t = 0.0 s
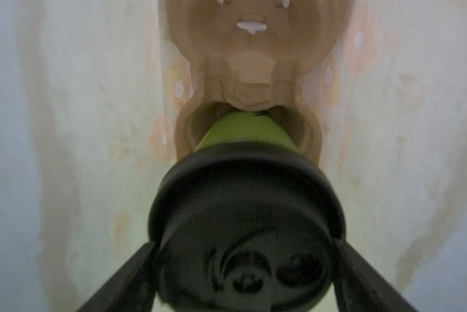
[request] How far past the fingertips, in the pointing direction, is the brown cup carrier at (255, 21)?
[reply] 9.8 cm
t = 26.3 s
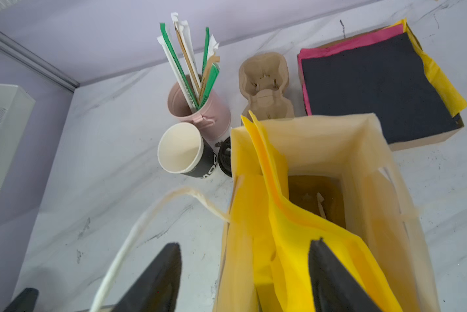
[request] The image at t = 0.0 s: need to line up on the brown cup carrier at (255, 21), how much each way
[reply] right by 1.1 cm; up by 7.9 cm
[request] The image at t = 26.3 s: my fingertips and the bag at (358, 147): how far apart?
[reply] 15.6 cm
